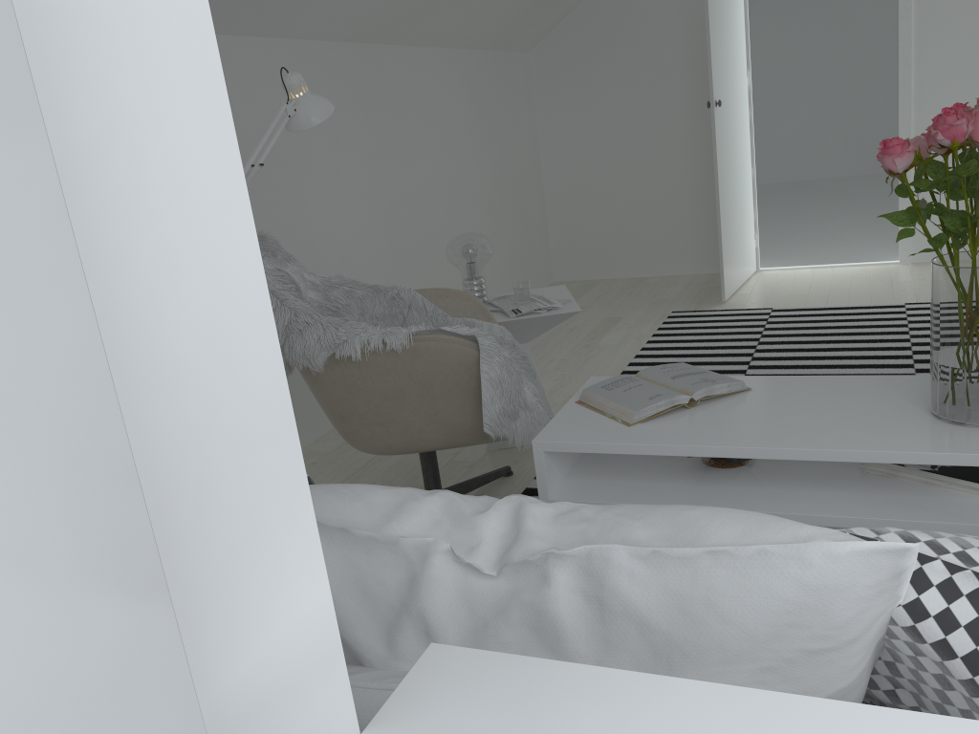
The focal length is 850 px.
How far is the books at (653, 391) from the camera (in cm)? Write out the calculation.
Edges: (579, 402), (748, 388)
Real size ~ 40.0 cm
Apparent size = sqrt((748 - 579)**2 + (402 - 388)**2) = 170 px
Depth = focal length * real size / apparent size = 850 * 40.0 / 170 = 200.0 cm
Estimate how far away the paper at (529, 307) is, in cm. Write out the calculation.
Edges: (487, 304), (563, 304)
Real size ~ 28.1 cm
Apparent size = 563 - 487 = 76 px
Depth = focal length * real size / apparent size = 850 * 28.1 / 76 = 314.3 cm
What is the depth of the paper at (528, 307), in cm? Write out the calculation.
Edges: (489, 306), (561, 305)
Real size ~ 27.0 cm
Apparent size = sqrt((561 - 489)**2 + (306 - 305)**2) = 72 px
Depth = focal length * real size / apparent size = 850 * 27.0 / 72 = 318.8 cm
